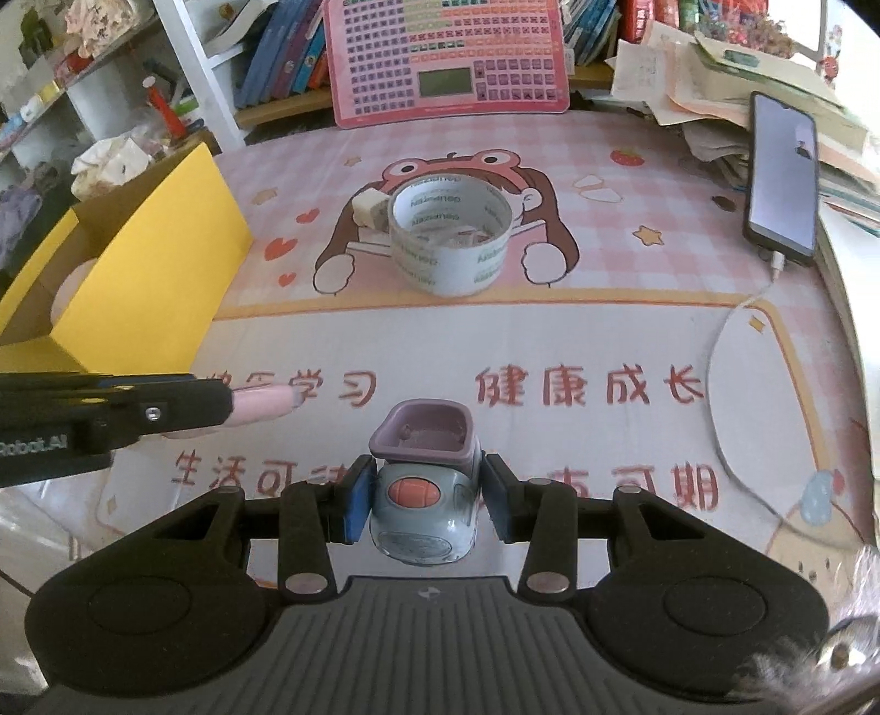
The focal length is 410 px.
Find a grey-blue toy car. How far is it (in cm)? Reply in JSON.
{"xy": [421, 515], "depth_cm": 11.6}
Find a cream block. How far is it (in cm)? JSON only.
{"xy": [367, 209], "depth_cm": 32.2}
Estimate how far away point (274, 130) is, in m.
0.576
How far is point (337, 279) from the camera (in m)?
0.313
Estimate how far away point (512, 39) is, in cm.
39.2
